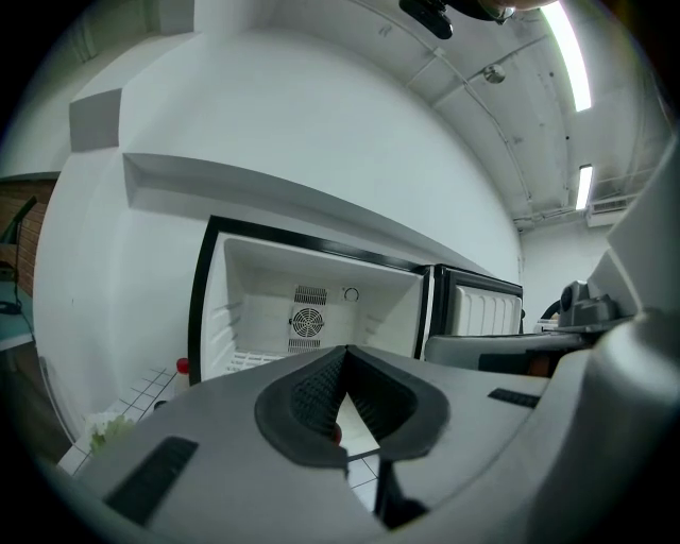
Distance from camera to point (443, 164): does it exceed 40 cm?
yes

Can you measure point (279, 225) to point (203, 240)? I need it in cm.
roughly 39.8 cm

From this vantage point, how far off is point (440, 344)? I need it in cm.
roughly 11.3 cm

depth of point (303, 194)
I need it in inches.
roughly 20.1 in

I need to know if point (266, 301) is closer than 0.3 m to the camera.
no

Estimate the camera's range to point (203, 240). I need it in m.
roughly 0.180 m

